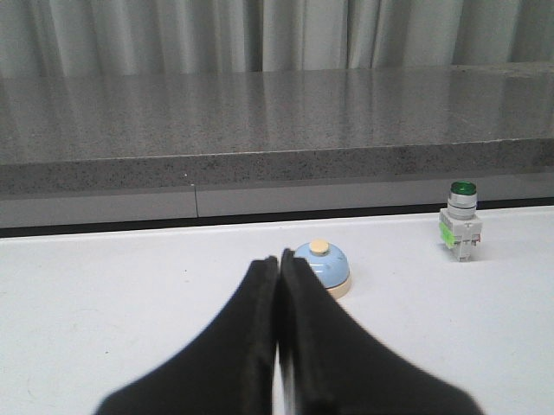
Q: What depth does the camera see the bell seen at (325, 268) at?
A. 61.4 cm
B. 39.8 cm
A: B. 39.8 cm
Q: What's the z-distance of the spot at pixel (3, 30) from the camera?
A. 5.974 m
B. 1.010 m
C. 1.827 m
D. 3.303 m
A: B. 1.010 m
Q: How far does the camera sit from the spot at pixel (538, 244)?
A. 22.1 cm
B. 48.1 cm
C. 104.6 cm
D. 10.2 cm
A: B. 48.1 cm
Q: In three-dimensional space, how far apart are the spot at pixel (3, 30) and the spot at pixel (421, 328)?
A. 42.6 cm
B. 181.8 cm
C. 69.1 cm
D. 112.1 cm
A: D. 112.1 cm
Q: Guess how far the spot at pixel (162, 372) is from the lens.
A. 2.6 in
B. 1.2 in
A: A. 2.6 in
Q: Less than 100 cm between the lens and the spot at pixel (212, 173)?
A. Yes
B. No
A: A. Yes
